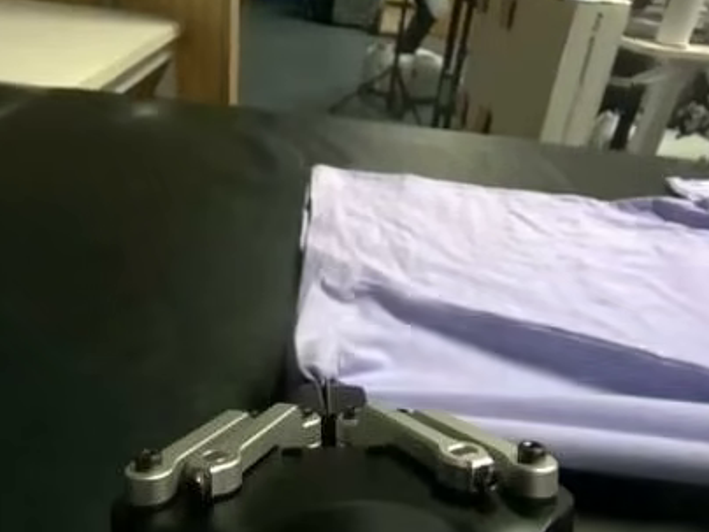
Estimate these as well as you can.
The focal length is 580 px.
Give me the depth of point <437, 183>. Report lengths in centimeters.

Estimated at 46.8 cm.

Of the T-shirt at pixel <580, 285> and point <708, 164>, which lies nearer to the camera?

The T-shirt at pixel <580, 285> is in front.

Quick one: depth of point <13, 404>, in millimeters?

Roughly 229 mm from the viewpoint.

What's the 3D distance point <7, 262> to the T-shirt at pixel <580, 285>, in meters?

~0.337 m

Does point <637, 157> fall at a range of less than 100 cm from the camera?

yes

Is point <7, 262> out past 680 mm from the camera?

no

